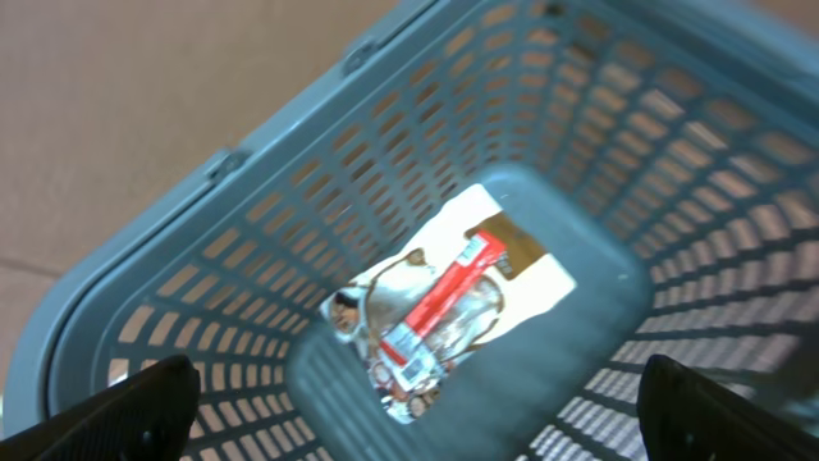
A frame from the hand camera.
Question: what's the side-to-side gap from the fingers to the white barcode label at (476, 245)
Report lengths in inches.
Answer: 2.6 in to the right.

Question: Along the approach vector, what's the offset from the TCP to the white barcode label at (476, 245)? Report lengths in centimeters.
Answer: About 30.7 cm, forward only.

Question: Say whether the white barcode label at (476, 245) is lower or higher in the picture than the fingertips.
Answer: The white barcode label at (476, 245) is higher in the picture.

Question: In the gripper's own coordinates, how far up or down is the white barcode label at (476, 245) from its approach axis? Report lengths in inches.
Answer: The gripper should go 5.0 in down.

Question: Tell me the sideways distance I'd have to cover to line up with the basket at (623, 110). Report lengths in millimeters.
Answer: 161 mm to the right, roughly.

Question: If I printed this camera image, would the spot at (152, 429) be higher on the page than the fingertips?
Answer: No.

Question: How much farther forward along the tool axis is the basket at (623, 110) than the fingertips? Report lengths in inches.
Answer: I'd say 9.9 in.

